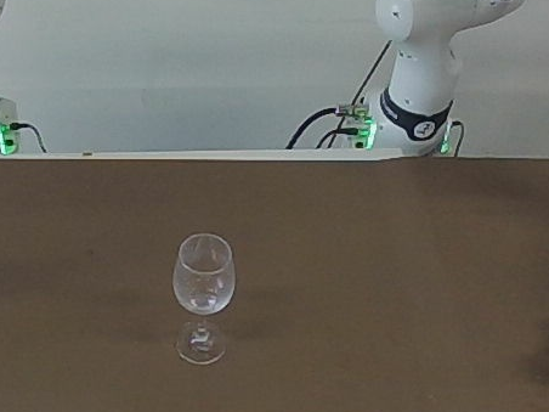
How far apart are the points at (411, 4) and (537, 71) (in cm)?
98.7
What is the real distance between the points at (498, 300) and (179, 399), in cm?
49.1
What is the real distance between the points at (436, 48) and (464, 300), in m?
0.40
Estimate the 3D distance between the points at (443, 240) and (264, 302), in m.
0.31
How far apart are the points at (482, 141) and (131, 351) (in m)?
1.48
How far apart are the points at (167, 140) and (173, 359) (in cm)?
114.7
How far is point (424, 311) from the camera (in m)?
1.07
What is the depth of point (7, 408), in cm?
97.3
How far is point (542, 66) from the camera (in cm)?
188.1
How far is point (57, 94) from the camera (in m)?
1.90
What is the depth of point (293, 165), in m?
1.25
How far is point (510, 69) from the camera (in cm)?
189.8
